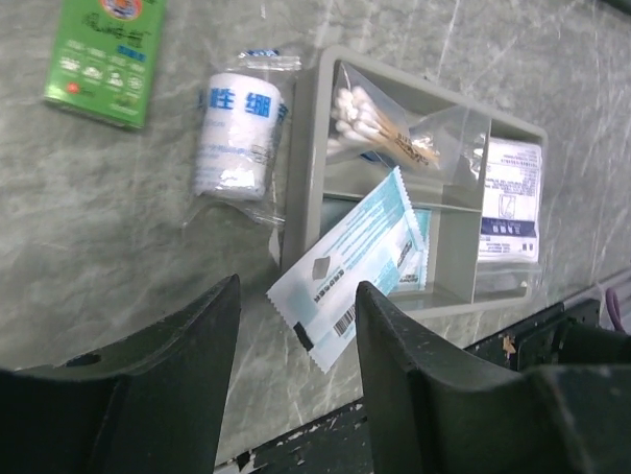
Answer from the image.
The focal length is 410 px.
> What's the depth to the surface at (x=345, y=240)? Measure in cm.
20.7 cm
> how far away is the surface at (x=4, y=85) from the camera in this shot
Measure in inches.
5.9 in
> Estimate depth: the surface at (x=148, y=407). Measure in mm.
67 mm
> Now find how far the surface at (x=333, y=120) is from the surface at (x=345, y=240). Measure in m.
0.061 m
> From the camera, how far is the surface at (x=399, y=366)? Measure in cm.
7.3 cm
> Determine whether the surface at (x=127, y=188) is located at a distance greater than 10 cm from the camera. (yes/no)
yes
